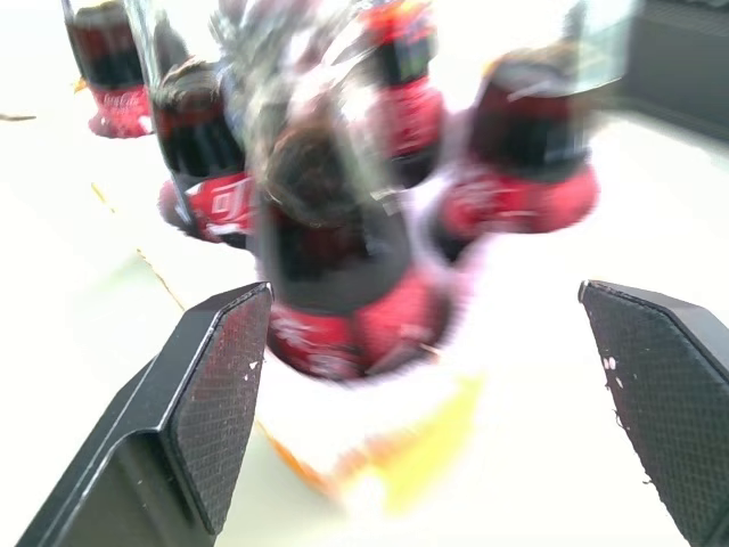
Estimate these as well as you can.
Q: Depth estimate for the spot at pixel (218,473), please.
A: About 7 cm
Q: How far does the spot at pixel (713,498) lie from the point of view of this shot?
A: About 6 cm
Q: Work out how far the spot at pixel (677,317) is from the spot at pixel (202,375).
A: About 8 cm
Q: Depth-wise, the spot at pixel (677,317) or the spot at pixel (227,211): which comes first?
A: The spot at pixel (677,317)
